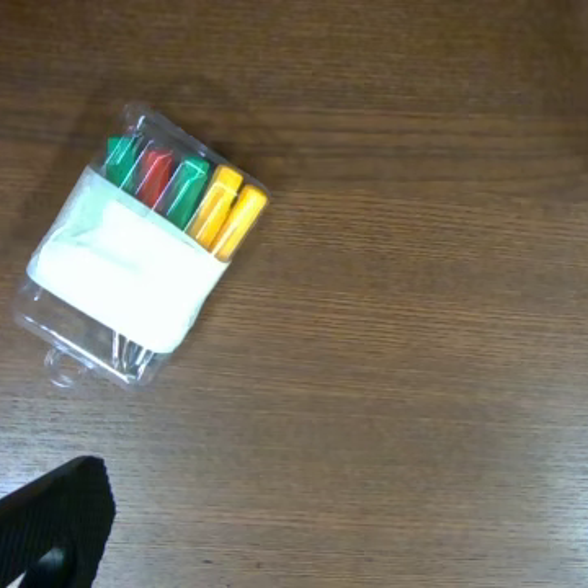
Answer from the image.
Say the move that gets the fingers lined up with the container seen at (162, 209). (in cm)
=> Shift it 8.5 cm to the left and 0.7 cm up.
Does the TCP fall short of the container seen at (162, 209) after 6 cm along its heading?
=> yes
